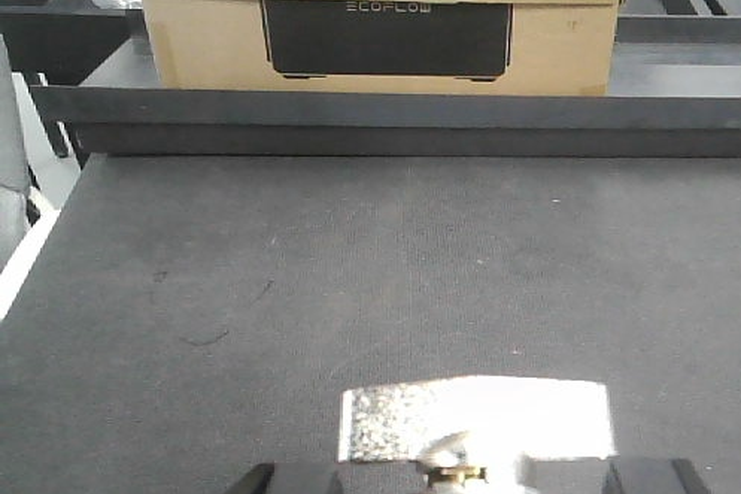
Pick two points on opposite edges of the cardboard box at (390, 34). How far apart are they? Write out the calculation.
Real size ≈ 47.4 cm
Endpoints: (149, 34), (613, 34)
Size in the image = 613 - 149 = 464 px
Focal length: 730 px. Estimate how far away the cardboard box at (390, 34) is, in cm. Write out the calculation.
Distance from the camera = focal length · real size / size in the image = 730 · 47.4 / 464 = 74.6 cm
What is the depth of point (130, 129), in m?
0.793
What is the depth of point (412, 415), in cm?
12.6
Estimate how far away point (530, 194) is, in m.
0.790
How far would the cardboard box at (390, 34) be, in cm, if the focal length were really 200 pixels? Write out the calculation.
Distance from the camera = focal length · real size / size in the image = 200 · 47.4 / 464 = 20.4 cm
